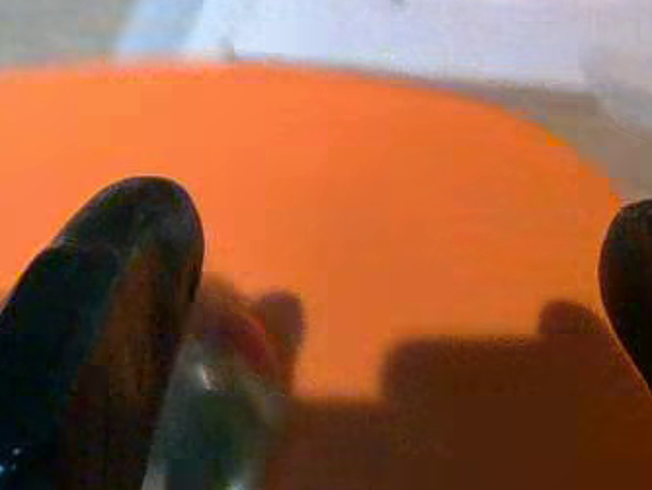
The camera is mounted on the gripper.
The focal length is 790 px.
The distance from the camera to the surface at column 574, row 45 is 28.6 centimetres.
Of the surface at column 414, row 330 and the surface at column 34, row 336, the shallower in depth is the surface at column 34, row 336.
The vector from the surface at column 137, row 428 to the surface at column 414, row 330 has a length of 9.9 centimetres.
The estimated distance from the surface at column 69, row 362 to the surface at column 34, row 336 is 0.4 centimetres.
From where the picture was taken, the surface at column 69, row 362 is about 6.5 centimetres away.
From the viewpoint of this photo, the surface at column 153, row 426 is 8.7 centimetres away.
